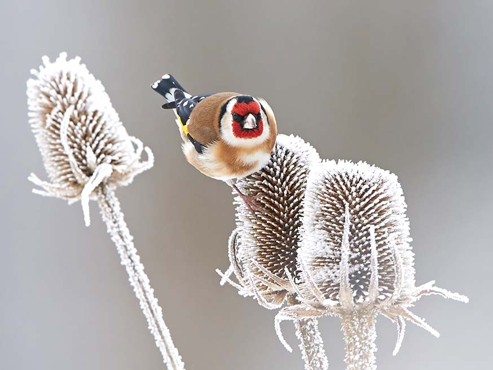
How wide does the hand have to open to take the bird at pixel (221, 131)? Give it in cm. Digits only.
4.2

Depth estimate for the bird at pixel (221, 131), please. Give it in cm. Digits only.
41.3

